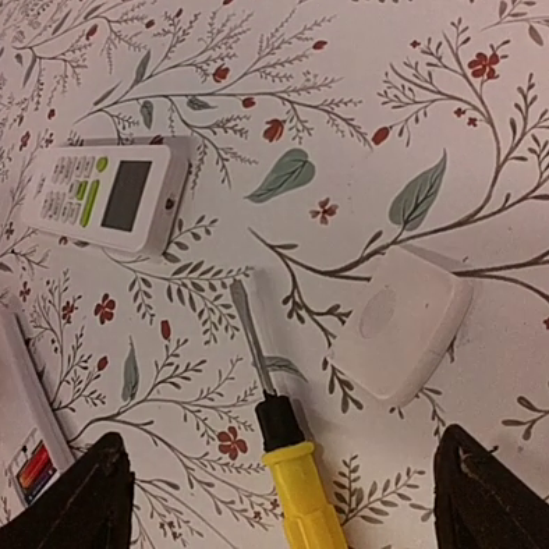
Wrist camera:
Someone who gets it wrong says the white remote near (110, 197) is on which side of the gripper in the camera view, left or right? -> Right.
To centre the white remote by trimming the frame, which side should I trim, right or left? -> Right.
